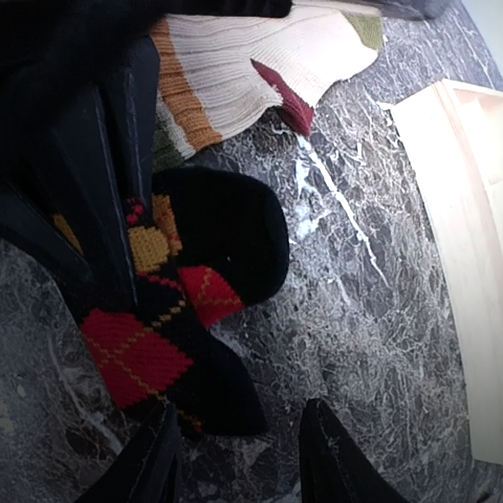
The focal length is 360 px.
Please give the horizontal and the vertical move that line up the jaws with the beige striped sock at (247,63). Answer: 0.4 centimeters right and 10.3 centimeters up.
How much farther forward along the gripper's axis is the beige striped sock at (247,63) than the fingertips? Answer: About 14.4 centimeters.
